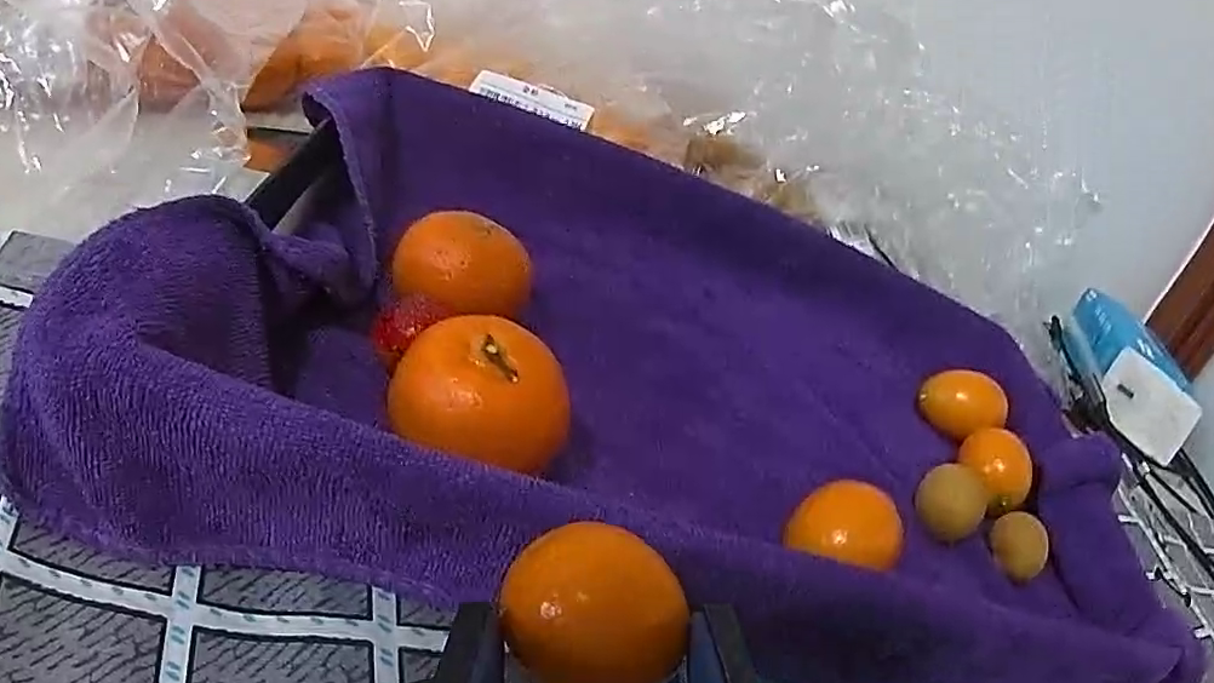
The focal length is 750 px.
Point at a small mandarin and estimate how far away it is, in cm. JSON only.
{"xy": [595, 609], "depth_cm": 11.4}
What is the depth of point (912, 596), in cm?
15.9
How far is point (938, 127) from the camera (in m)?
0.37
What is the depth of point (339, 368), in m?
0.18
